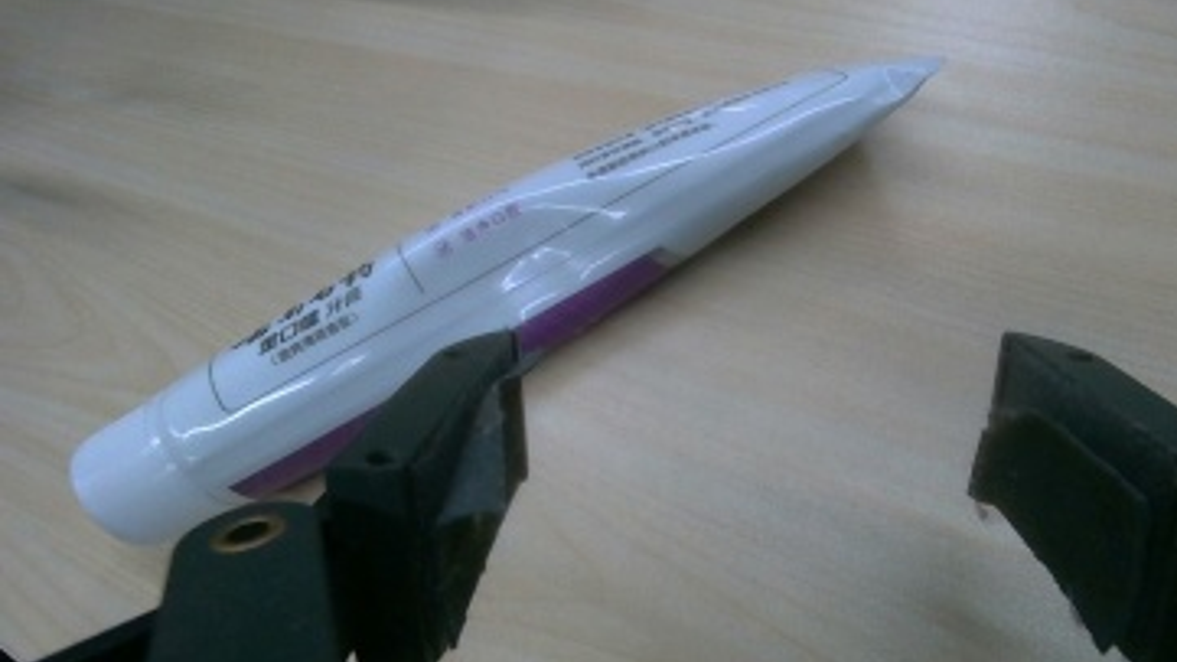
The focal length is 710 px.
- How long is the white toothpaste tube at (x=562, y=242) physically in cm?
- 19.6 cm.
- Estimate the white toothpaste tube at (x=562, y=242)'s real width, not how big it looks in the image. Answer in cm.
- 3.4 cm.
- Depth reading at the white toothpaste tube at (x=562, y=242) in cm?
- 15.2 cm.
